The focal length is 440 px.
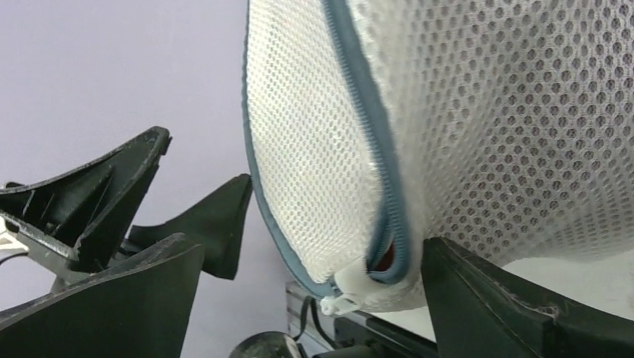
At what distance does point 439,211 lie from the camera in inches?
5.12

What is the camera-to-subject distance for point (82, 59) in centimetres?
58.8

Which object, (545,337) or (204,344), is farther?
(204,344)

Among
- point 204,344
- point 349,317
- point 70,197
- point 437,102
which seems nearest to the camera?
point 437,102

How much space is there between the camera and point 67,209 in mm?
241

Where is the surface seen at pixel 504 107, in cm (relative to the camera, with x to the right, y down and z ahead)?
(5.3, -2.0, 12.2)

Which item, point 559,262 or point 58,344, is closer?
point 58,344

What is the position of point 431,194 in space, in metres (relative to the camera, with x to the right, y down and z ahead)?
(0.033, 0.004, 0.124)

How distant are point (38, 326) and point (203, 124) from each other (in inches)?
23.33

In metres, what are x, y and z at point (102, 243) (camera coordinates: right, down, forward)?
(-0.111, 0.033, 0.223)

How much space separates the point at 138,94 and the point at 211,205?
361 mm

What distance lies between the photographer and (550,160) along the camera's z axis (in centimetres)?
12.7

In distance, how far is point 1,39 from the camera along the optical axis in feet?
1.824

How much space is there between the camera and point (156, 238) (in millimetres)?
330

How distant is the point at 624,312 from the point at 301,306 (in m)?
0.459

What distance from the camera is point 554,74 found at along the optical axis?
118mm

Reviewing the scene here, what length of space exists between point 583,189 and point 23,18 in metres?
0.670

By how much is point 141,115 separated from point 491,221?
0.569m

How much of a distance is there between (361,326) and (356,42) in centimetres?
37.2

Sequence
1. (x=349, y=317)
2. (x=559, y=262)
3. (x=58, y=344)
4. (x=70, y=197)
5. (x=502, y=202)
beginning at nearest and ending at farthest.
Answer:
(x=58, y=344)
(x=502, y=202)
(x=559, y=262)
(x=70, y=197)
(x=349, y=317)

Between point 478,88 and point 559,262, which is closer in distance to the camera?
point 478,88

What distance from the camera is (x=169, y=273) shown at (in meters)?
0.118

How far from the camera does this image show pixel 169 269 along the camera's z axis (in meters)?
0.118
